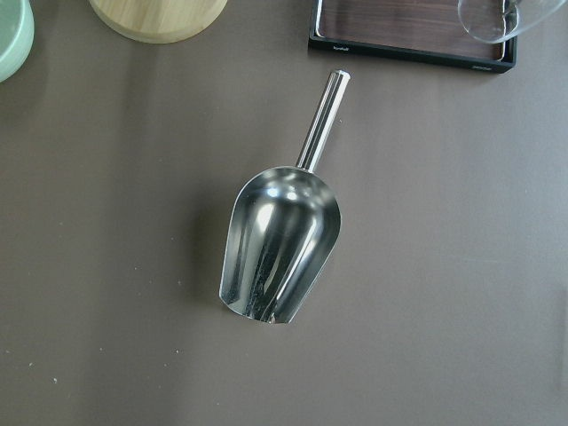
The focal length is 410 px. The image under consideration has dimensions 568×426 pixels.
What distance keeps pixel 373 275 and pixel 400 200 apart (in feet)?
0.26

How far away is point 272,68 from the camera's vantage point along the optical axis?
0.42 m

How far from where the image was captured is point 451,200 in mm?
412

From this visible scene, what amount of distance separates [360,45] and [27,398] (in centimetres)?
46.1

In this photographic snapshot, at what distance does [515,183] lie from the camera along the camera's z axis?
417 mm

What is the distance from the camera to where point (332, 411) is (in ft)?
1.26

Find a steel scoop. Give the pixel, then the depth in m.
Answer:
(280,244), 0.378 m

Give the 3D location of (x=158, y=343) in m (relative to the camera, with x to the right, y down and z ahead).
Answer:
(-0.118, 0.123, 0.384)

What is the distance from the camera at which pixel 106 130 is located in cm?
40.2

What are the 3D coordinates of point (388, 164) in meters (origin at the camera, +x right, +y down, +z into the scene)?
(0.104, -0.047, 0.412)

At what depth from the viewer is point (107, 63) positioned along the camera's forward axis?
1.341 ft

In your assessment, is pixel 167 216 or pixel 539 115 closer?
pixel 167 216

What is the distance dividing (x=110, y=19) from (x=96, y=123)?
10.5 cm

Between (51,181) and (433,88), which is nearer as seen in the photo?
(51,181)

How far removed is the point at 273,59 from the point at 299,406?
13.42 inches

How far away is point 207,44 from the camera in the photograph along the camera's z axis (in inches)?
16.38

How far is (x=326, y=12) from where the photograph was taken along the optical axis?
0.42 m
